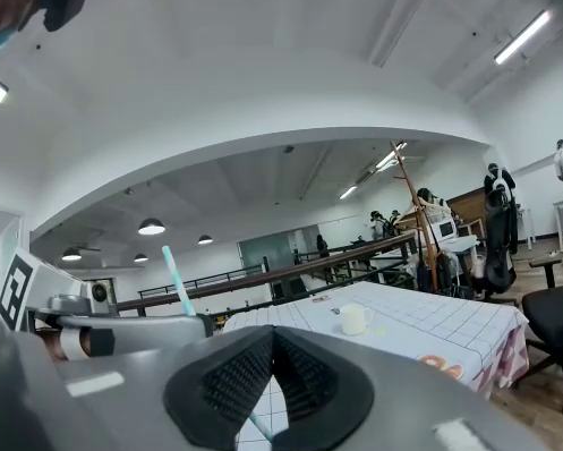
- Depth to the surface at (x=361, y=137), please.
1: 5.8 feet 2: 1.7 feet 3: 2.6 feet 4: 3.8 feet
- 1
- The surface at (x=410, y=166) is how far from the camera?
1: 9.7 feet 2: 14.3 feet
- 2
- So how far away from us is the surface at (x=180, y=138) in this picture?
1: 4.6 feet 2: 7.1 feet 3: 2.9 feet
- 1
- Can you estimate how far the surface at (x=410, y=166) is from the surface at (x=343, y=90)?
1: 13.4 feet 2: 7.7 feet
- 1
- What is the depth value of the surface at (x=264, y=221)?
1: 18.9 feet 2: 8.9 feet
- 1
